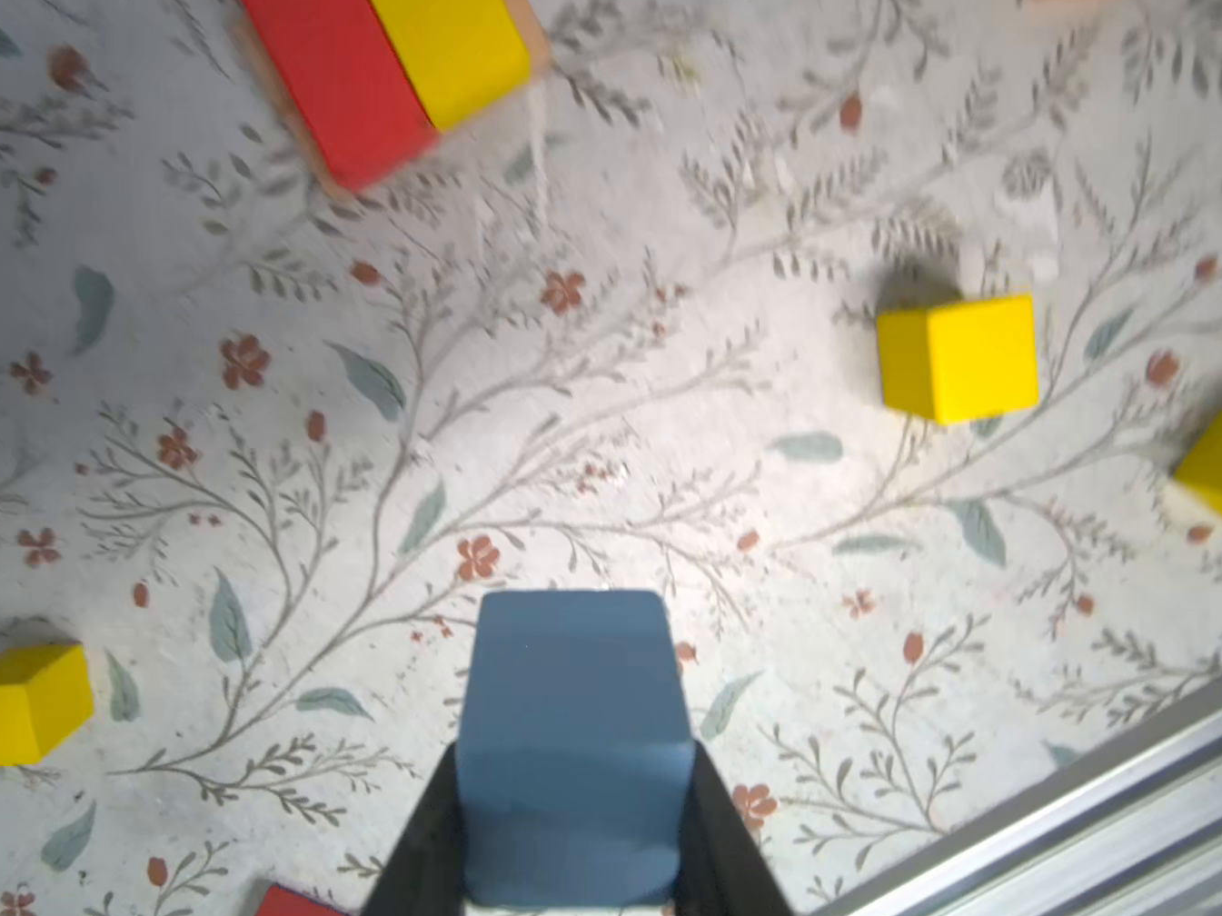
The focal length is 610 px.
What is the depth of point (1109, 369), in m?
0.20
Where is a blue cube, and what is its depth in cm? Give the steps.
Pixel: (579, 750)
Edges: (456, 749), (694, 749)
Apparent span = 694 - 456 = 238 px
Actual span: about 2.9 cm
Depth = focal length * actual span / apparent span = 610 * 2.9 / 238 = 7.4 cm
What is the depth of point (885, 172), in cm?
19.2
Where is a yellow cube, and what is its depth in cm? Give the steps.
Pixel: (15, 708)
Edges: (8, 651), (30, 762)
Apparent span = sqrt((30 - 8)^2 + (762 - 651)^2) = 113 px
Actual span: about 3.5 cm
Depth = focal length * actual span / apparent span = 610 * 3.5 / 113 = 18.9 cm
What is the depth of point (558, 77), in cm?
18.6
